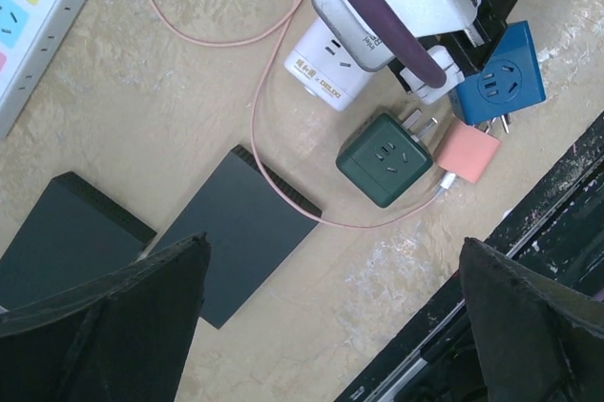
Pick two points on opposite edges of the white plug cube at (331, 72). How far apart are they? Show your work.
Real size ≈ 5.8 cm
Edge pixels: (299, 40), (355, 97)
Size in pixels = sqrt((355 - 299)^2 + (97 - 40)^2) = 80 px
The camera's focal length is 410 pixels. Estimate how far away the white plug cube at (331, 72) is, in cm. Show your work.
Depth = focal length * real size / size in pixels = 410 * 5.8 / 80 = 29.7 cm
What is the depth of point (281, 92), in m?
0.359
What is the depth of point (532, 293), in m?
0.092
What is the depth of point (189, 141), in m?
0.376
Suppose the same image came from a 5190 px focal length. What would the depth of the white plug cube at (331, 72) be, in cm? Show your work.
Depth = focal length * real size / size in pixels = 5190 * 5.8 / 80 = 376.3 cm
